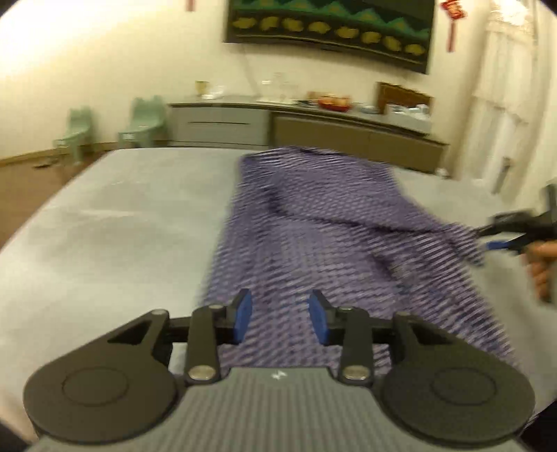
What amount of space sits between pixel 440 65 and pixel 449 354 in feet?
7.020

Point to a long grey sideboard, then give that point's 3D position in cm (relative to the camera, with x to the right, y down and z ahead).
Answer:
(313, 129), at (19.6, -63.2, 142.8)

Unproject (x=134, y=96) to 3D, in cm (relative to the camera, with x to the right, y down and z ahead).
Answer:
(-113.8, -110.1, 158.0)

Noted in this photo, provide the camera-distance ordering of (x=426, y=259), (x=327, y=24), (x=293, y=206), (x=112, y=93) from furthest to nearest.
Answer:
1. (x=112, y=93)
2. (x=327, y=24)
3. (x=293, y=206)
4. (x=426, y=259)

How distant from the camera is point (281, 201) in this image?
0.451m

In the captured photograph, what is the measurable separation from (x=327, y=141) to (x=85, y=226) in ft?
4.539

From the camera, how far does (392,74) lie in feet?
4.771

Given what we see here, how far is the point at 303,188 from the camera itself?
0.493 metres

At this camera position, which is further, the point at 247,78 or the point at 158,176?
the point at 247,78

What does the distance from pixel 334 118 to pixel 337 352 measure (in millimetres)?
1437

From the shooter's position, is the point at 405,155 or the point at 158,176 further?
the point at 405,155

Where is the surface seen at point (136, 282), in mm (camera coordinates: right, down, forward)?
(-180, 57, 289)

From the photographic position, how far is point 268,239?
36.7 centimetres

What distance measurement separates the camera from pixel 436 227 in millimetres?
417

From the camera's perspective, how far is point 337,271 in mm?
330

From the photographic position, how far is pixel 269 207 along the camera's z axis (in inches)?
17.15

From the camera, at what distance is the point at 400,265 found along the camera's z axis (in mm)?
350

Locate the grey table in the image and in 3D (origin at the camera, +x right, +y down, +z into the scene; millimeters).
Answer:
(121,226), at (-260, -17, 371)

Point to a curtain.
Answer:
(505, 87)

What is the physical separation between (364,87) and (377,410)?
1.935 metres
